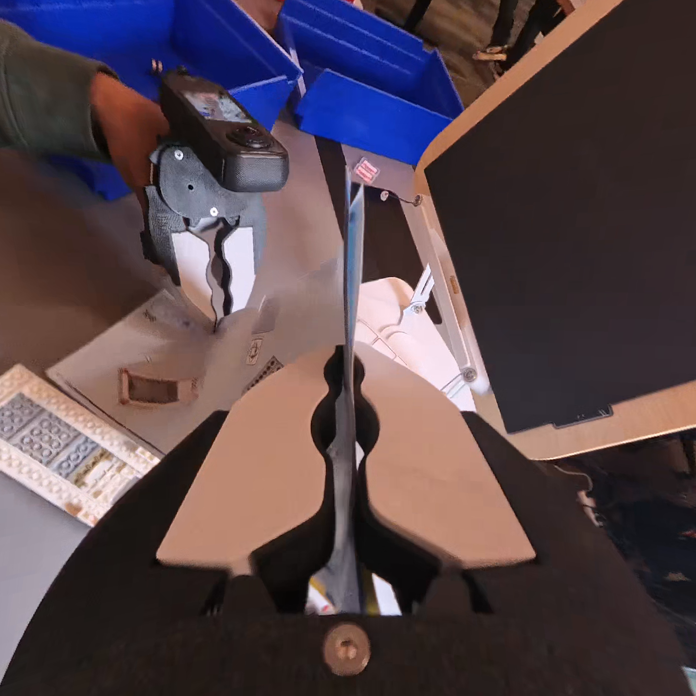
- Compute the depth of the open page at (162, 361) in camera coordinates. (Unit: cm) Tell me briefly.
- Approximately 37.2 cm.
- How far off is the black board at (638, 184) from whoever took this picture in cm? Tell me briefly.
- Depth: 28.0 cm.
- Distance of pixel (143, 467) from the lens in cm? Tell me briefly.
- It's roughly 32.0 cm from the lens.
